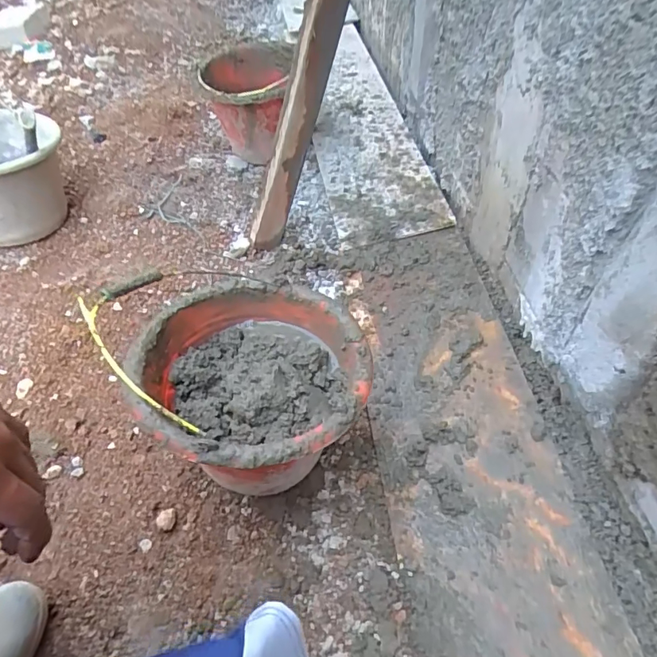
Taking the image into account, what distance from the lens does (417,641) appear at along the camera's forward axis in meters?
0.547

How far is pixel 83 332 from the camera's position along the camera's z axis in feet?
2.762

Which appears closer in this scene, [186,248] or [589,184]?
[589,184]

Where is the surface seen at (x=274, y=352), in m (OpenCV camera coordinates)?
(-0.072, 0.033, 0.632)

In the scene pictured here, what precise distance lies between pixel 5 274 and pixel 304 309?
690mm

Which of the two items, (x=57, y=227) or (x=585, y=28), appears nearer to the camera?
(x=585, y=28)

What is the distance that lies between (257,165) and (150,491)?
81.4 cm

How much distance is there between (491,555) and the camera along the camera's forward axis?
0.595 m

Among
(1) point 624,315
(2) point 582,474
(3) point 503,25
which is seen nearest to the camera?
(1) point 624,315

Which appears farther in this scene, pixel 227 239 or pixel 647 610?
pixel 227 239

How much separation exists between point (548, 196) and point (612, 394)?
0.980ft

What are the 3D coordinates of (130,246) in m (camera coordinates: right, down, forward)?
(-0.421, -0.174, 1.005)

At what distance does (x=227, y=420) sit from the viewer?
0.572m

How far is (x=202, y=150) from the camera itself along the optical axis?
125.4cm

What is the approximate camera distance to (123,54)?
5.439 feet

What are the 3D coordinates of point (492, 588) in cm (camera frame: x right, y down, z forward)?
(20.0, 31.6, 57.4)

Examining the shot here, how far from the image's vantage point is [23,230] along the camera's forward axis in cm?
99.4

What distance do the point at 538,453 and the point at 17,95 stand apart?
184.0 cm

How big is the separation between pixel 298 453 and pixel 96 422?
39.8 centimetres

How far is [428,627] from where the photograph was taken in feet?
1.817

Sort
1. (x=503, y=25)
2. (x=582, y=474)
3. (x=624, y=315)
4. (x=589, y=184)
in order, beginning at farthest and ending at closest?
(x=503, y=25), (x=582, y=474), (x=589, y=184), (x=624, y=315)

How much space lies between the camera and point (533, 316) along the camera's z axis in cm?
77.2

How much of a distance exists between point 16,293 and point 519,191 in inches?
37.21
